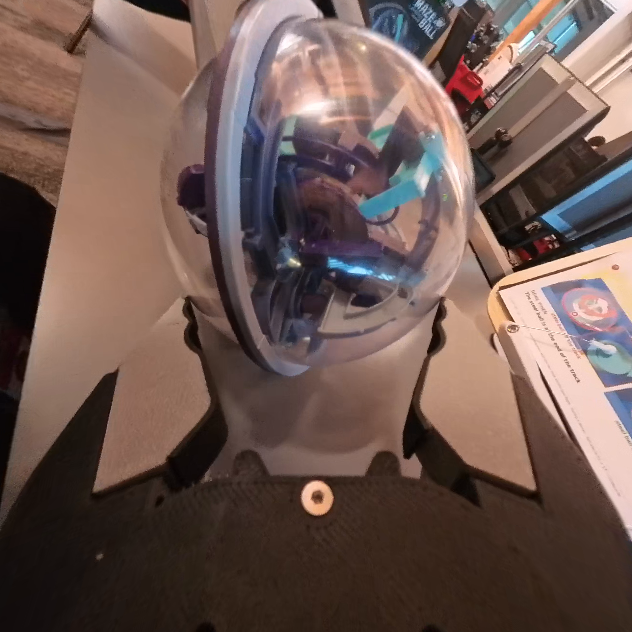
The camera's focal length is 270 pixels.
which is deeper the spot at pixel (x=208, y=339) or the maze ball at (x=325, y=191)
The spot at pixel (x=208, y=339)
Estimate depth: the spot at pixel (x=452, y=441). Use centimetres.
About 6.4 centimetres
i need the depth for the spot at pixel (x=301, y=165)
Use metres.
About 0.083 metres
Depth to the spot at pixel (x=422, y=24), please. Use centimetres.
About 40.2 centimetres
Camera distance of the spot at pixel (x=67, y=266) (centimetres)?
About 14.8 centimetres
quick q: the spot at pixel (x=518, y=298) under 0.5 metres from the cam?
Yes
